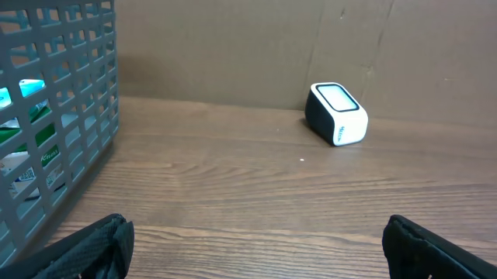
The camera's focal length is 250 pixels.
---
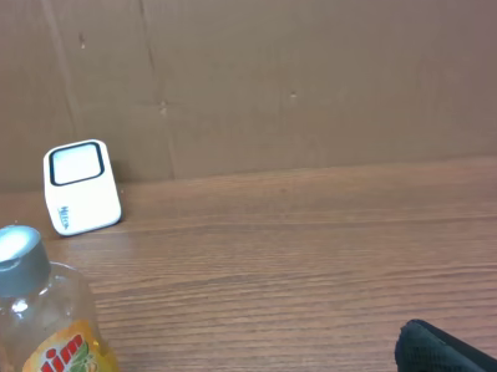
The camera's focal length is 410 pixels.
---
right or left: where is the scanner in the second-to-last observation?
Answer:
right
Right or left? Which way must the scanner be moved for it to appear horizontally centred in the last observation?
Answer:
right
